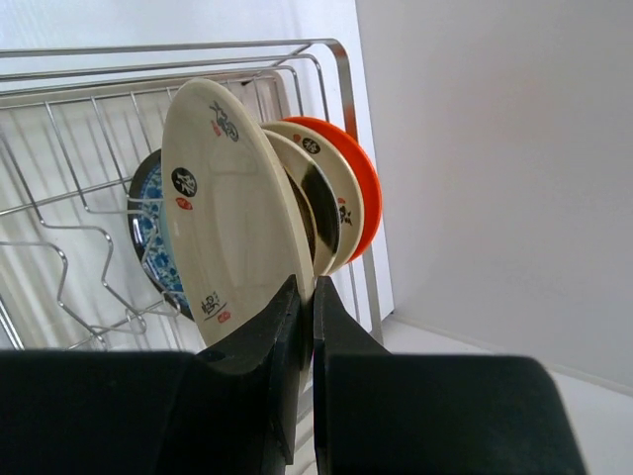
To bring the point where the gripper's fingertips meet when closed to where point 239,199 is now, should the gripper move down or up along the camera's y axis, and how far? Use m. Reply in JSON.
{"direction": "up", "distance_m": 0.035}

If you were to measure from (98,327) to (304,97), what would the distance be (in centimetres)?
34.9

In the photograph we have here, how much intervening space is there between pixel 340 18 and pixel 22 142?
0.42 meters

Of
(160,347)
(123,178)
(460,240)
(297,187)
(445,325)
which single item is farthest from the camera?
(445,325)

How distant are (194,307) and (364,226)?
0.560 feet

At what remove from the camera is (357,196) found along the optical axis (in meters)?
0.32

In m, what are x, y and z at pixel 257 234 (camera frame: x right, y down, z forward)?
(-0.030, 0.000, 0.175)

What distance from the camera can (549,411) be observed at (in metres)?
0.03

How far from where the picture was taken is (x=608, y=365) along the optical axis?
0.51 m

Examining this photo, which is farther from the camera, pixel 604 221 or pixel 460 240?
pixel 460 240

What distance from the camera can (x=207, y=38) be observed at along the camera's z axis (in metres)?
0.39

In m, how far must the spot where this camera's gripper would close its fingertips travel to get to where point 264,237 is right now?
0.03

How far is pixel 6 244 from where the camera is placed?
0.26 m

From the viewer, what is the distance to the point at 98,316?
1.075ft

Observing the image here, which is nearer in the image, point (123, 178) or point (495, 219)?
point (123, 178)

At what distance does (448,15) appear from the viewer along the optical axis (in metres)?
0.48

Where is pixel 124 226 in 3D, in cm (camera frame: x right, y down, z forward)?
(-17.4, -0.7, 33.4)

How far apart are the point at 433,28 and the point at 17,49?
441 millimetres

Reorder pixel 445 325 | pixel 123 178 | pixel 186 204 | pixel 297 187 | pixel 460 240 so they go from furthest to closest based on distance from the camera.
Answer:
pixel 445 325 → pixel 460 240 → pixel 123 178 → pixel 297 187 → pixel 186 204

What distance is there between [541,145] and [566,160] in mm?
33

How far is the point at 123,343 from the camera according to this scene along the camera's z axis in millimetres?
345

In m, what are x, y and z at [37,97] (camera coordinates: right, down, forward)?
(-0.211, -0.100, 0.280)

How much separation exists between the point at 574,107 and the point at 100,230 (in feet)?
1.62

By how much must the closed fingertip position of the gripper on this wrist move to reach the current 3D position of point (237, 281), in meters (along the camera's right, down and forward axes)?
(-0.039, 0.005, 0.052)

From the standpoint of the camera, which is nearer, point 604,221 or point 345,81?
point 345,81

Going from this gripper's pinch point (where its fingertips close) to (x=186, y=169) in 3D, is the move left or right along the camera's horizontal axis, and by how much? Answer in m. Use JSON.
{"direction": "left", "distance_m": 0.066}

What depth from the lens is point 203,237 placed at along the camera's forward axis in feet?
0.70
